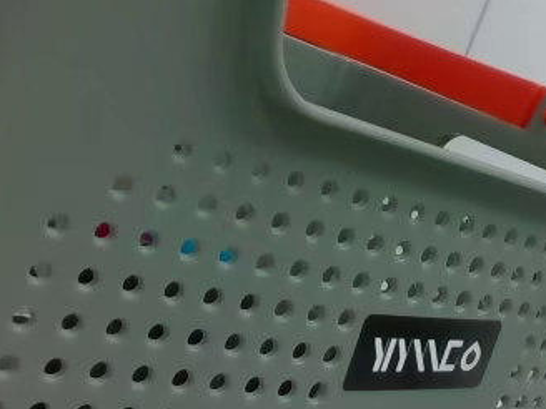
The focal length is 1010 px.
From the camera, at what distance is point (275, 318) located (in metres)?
0.240

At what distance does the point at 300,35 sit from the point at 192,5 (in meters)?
0.332

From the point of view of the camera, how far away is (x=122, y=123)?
20.0cm

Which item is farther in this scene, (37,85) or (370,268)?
(370,268)

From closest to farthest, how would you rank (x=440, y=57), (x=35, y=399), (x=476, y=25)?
(x=35, y=399), (x=440, y=57), (x=476, y=25)

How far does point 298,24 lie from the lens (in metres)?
0.522

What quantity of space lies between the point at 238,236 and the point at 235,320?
0.021 m

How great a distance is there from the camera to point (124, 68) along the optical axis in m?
0.196

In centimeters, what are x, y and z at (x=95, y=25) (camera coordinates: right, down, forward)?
(-3.2, -3.3, 19.0)

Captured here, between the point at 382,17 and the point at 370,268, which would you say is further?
the point at 382,17

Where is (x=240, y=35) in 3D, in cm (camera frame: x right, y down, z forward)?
(-0.6, -3.4, 20.4)

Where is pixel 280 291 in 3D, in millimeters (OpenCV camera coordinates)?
(2, 21, 238)

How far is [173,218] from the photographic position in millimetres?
215

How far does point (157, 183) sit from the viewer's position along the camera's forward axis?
0.688ft

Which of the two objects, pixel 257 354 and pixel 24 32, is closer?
pixel 24 32

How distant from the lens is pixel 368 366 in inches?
10.36

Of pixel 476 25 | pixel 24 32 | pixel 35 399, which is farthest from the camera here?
pixel 476 25

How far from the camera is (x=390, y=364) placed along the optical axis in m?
0.268

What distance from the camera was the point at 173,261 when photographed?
21.9 cm

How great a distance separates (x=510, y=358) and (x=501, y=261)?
0.126ft

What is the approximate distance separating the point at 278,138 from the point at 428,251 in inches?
2.48

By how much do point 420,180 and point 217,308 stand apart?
60 mm

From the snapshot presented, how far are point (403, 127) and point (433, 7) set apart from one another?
9.6 cm
